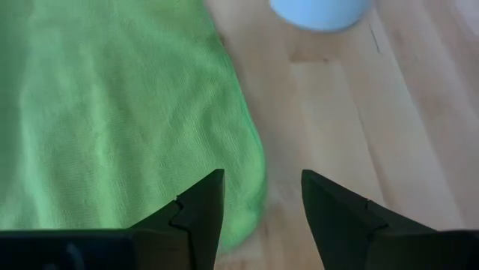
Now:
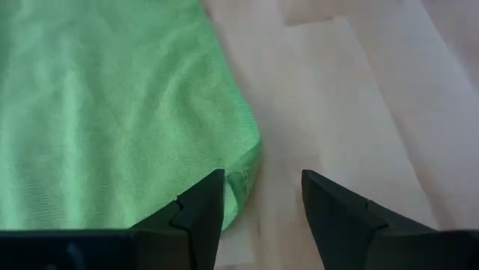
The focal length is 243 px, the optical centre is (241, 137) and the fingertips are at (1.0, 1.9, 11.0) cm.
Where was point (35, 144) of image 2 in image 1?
[66, 153]
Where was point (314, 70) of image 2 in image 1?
[312, 105]
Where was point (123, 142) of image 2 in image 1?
[151, 159]
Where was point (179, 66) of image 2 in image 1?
[201, 94]
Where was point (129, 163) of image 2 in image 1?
[157, 178]
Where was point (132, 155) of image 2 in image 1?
[160, 171]
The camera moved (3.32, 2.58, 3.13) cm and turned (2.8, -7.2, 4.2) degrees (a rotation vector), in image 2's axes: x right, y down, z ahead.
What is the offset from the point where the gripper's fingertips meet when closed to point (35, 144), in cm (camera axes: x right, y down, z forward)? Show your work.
Match in image 1: (66, 153)
Lens distortion: small
Without the rotation = (66, 153) rotated by (-2.8, 7.2, -4.2) degrees = (110, 174)
Disparity in x = 110 − 35 = 75 px
Pixels from centre = 110 − 241 = -131 px
Depth = (focal length × move right − pixels from centre × move ahead) ÷ disparity = (243 × 3.32 − (-131) × 3.13) ÷ 75 = (806.76 − (-410.03)) ÷ 75 = 1216.79 ÷ 75 = 16.2 cm
Right of the camera ≈ -13.9 cm
Down from the camera ≈ 0.5 cm
From the fingertips = (right, down, depth) − fingertips = (-13.9, 0.5, 16.2) − (1.0, 1.9, 11.0) = (-14.9, -1.4, 5.2) cm
Would closing now pinch that exact spot? no
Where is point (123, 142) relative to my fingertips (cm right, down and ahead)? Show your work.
Match in image 1: (151, 159)
Lens distortion: small
Without the rotation = (151, 159) rotated by (-2.8, 7.2, -4.2) degrees = (186, 175)
Disparity in x = 186 − 123 = 63 px
Pixels from centre = 186 − 241 = -55 px
Depth = (focal length × move right − pixels from centre × move ahead) ÷ disparity = (243 × 3.32 − (-55) × 3.13) ÷ 63 = (806.76 − (-172.15)) ÷ 63 = 978.91 ÷ 63 = 15.5 cm
Right of the camera = (x − centre x) × depth ÷ focal length = (123 − 241) × 15.5 ÷ 243 = -7.5 cm
Down from the camera = (y − centre y) × depth ÷ focal length = (142 − 137) × 15.5 ÷ 243 = 0.3 cm
From the fingertips = (right, down, depth) − fingertips = (-7.5, 0.3, 15.5) − (1.0, 1.9, 11.0) = (-8.5, -1.6, 4.5) cm
Would closing now pinch that exact spot? no
